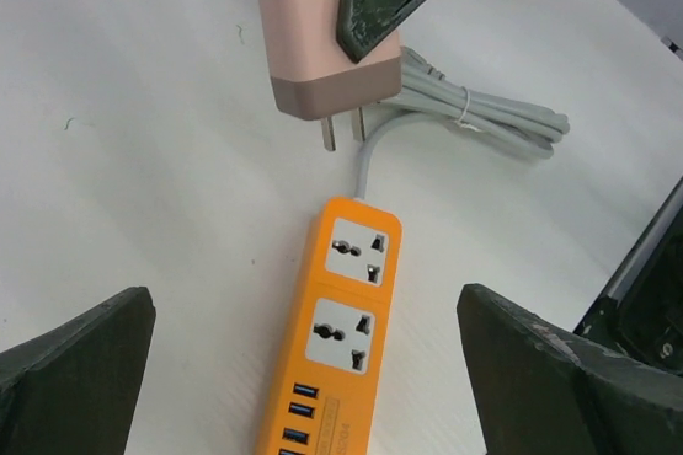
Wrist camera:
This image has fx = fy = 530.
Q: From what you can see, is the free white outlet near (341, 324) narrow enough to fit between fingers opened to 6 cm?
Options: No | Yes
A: Yes
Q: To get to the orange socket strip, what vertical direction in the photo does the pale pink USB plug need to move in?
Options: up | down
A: down
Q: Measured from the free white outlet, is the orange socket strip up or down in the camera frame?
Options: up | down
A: down
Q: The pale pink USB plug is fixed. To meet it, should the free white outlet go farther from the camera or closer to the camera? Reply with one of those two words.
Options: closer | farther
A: closer
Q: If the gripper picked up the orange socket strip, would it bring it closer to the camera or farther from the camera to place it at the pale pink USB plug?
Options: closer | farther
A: closer
